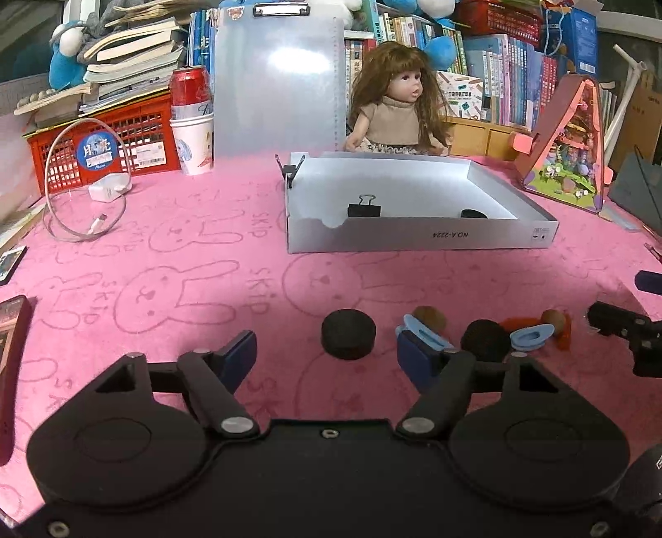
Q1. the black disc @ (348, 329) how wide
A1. 3.2 cm

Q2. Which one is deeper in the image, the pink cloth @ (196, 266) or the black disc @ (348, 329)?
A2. the pink cloth

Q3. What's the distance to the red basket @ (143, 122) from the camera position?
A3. 45.1 cm

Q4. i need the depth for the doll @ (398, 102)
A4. 46.6 cm

